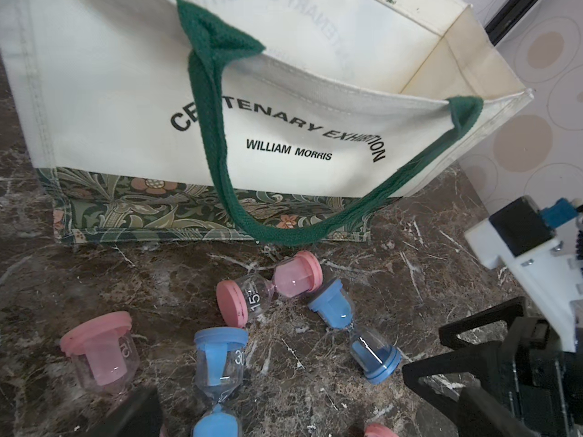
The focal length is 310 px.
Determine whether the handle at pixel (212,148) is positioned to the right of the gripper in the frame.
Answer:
no
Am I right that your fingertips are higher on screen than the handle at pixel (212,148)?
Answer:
no
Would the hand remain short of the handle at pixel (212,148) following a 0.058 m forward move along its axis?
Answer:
yes
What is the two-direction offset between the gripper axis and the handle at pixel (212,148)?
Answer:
0.051 m to the left, 0.050 m up
